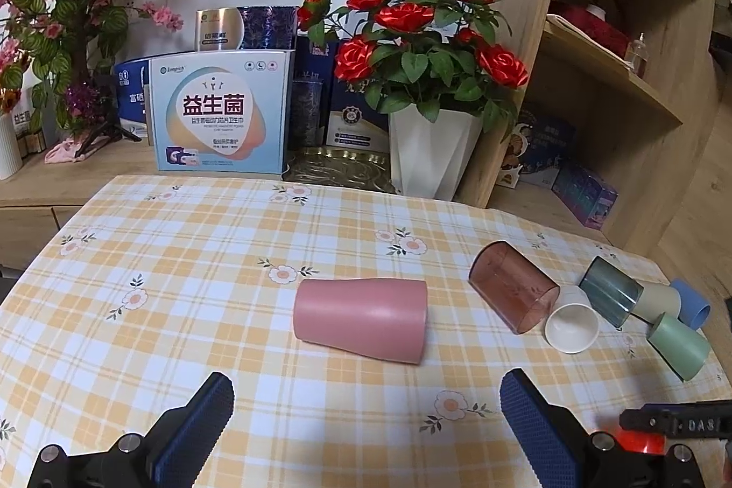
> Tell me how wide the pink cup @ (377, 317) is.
~61 mm
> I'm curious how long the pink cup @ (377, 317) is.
~105 mm
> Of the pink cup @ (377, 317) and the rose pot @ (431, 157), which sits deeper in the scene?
the rose pot
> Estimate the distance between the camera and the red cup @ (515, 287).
~323 mm
